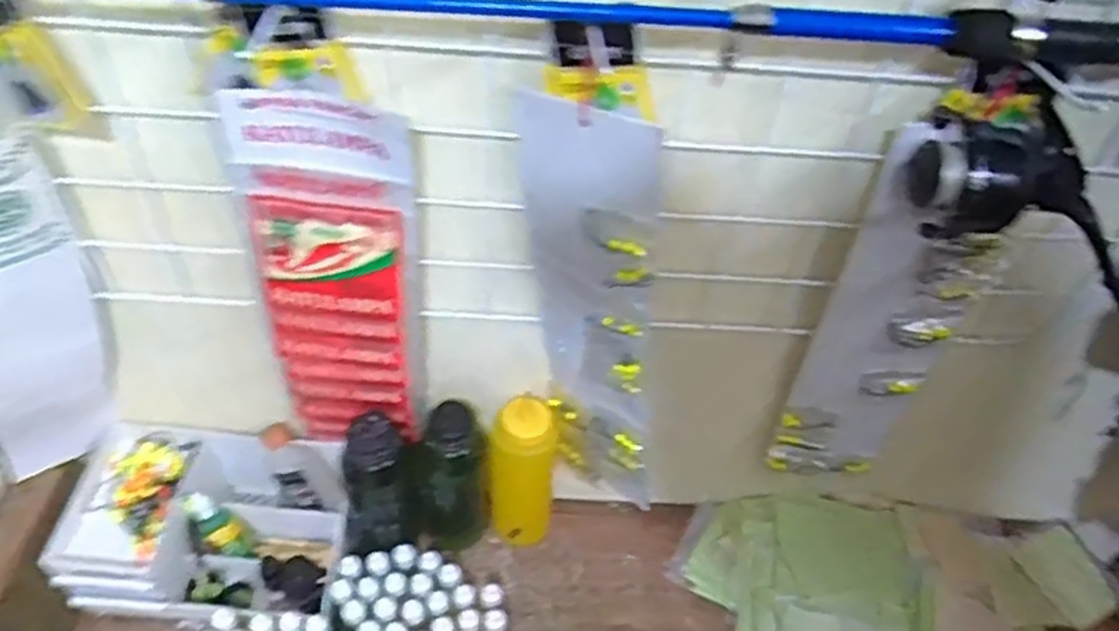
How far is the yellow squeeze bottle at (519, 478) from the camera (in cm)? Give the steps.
Endpoints: (524, 394), (524, 545)
True size ≈ 14.2 cm
Size in the image = 545 − 394 = 151 px
Focal length ≈ 830 px
Distance = focal length × true size ÷ size in the image = 830 × 14.2 ÷ 151 = 78.1 cm
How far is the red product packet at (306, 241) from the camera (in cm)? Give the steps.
Endpoints: (288, 89), (341, 438)
True size ≈ 26.1 cm
Size in the image = √((341 − 288)² + (438 − 89)²) = 353 px
Distance = focal length × true size ÷ size in the image = 830 × 26.1 ÷ 353 = 61.4 cm
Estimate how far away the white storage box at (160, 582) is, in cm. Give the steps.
Endpoints: (60, 514), (342, 539)
True size ≈ 26.3 cm
Size in the image = √((342 − 60)² + (539 − 514)²) = 283 px
Distance = focal length × true size ÷ size in the image = 830 × 26.3 ÷ 283 = 77.1 cm
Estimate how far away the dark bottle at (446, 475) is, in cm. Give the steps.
Endpoints: (448, 399), (454, 552)
True size ≈ 14.3 cm
Size in the image = √((454 − 448)² + (552 − 399)²) = 153 px
Distance = focal length × true size ÷ size in the image = 830 × 14.3 ÷ 153 = 77.6 cm
